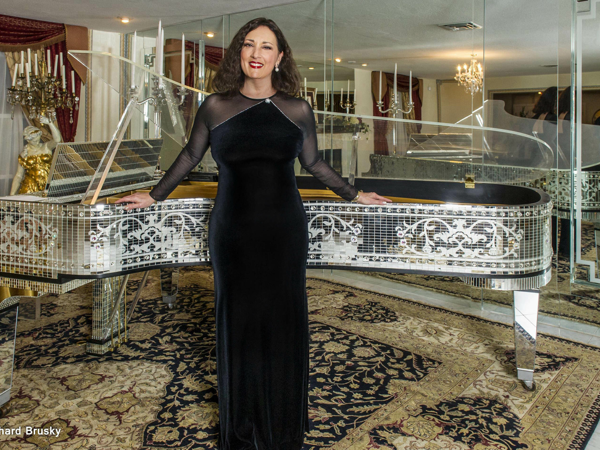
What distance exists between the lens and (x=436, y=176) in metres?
3.38

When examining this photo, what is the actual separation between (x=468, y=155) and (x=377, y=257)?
153cm

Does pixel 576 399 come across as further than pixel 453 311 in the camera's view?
No

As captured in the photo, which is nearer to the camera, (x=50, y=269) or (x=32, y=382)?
(x=50, y=269)

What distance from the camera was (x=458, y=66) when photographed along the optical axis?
382cm

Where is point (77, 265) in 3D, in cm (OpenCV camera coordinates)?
(-87, 16, 204)

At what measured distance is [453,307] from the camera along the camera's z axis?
160 inches

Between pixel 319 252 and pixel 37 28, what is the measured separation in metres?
4.59

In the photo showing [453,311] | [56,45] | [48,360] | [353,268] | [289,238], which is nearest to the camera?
[289,238]

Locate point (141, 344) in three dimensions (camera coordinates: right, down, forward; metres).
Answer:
(-0.96, 0.72, 3.17)

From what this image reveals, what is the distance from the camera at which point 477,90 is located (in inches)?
148

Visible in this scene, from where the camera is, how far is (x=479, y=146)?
3.60 metres

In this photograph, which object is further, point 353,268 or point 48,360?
point 48,360

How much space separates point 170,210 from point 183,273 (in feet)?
8.78

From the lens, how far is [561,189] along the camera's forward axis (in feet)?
12.0

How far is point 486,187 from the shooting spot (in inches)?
118

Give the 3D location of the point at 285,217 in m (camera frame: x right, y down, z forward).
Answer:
(-0.05, -0.03, 1.93)

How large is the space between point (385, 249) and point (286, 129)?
2.37ft

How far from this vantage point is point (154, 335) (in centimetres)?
332

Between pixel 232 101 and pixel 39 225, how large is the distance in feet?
3.02

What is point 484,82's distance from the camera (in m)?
3.70

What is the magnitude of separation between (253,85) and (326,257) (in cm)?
83

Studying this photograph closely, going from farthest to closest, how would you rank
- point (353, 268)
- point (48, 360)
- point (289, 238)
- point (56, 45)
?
point (56, 45)
point (48, 360)
point (353, 268)
point (289, 238)
